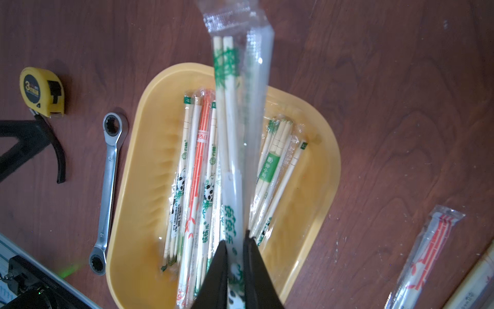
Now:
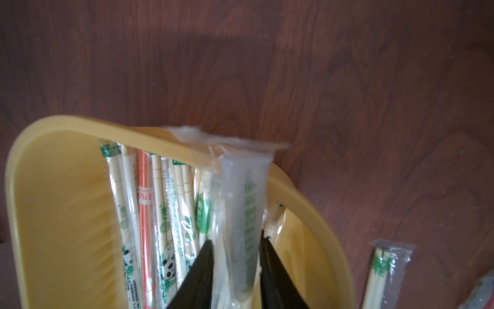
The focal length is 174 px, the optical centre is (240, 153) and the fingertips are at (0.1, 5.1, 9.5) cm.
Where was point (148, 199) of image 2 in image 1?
[205, 139]
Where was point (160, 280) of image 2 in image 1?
[203, 199]
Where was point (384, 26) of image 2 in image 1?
[372, 42]
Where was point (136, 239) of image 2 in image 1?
[191, 169]
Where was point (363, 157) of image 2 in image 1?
[355, 124]
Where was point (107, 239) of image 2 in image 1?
[165, 170]
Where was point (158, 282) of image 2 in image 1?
[201, 200]
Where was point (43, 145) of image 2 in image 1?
[164, 85]
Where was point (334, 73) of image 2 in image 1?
[339, 68]
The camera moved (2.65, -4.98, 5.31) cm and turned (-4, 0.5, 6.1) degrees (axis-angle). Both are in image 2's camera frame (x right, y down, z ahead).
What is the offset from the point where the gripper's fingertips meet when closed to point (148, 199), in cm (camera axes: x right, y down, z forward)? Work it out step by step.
In image 1: (205, 139)
Lens distortion: small
Corrected for the turn = (205, 139) rotated by (4, -0.5, -6.1) degrees = (201, 131)
Disparity in y = 131 - 199 = -68 px
Pixels from centre = 131 - 153 = -22 px
Depth = (focal length × move down - pixels from centre × move ahead) / disparity = (174 × (-4.98) - (-22) × 5.31) / (-68) = (-866.52 - (-116.82)) / (-68) = -749.7 / (-68) = 11.0 cm
Right of the camera ≈ -5.8 cm
Down from the camera ≈ 2.7 cm
Offset = (right, down, depth) - fingertips = (-5.8, 2.7, 11.0) - (0.1, 5.1, 9.5) = (-5.9, -2.4, 1.5) cm
Would the fingertips close on that exact spot? no
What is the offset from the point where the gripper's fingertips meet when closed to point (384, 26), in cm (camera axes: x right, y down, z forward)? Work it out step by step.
In image 1: (372, 42)
Lens distortion: small
Corrected for the turn = (372, 42) rotated by (4, -0.5, -6.1) degrees = (363, 11)
Disparity in x = 363 - 384 = -21 px
Pixels from centre = 363 - 240 = 123 px
Depth = (focal length × move right - pixels from centre × move ahead) / disparity = (174 × 2.65 - 123 × 5.31) / (-21) = (461.1 - 653.13) / (-21) = -192.03 / (-21) = 9.1 cm
Right of the camera ≈ 7.6 cm
Down from the camera ≈ -6.2 cm
Offset = (right, down, depth) - fingertips = (7.6, -6.2, 9.1) - (0.1, 5.1, 9.5) = (7.5, -11.3, -0.4) cm
Would the fingertips close on that exact spot? no
